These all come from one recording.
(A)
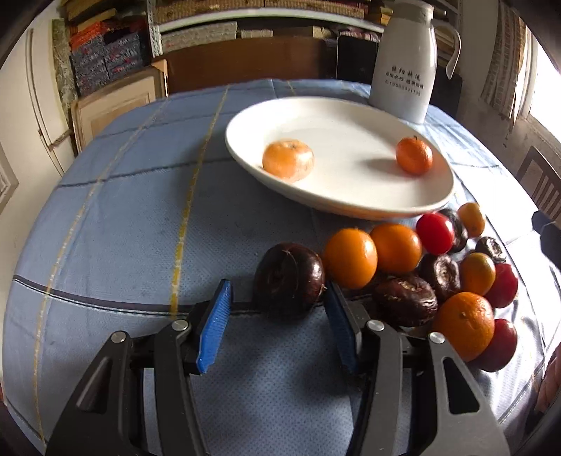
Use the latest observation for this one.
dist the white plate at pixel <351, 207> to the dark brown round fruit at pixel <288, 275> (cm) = 6
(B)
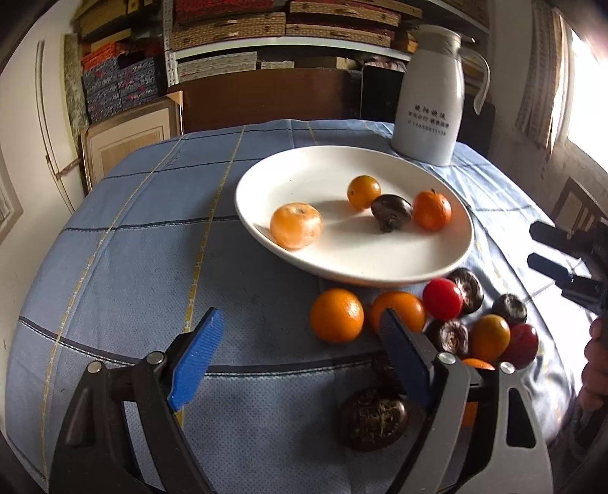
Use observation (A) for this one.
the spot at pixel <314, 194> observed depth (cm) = 13
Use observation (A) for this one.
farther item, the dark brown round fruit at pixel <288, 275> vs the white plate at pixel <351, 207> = white plate
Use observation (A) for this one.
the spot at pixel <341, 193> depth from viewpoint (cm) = 18
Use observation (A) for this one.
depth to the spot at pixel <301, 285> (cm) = 10
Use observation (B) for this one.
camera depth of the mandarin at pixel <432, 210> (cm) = 21
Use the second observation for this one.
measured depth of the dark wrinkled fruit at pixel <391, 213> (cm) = 21
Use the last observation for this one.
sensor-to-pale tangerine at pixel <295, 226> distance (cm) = 18
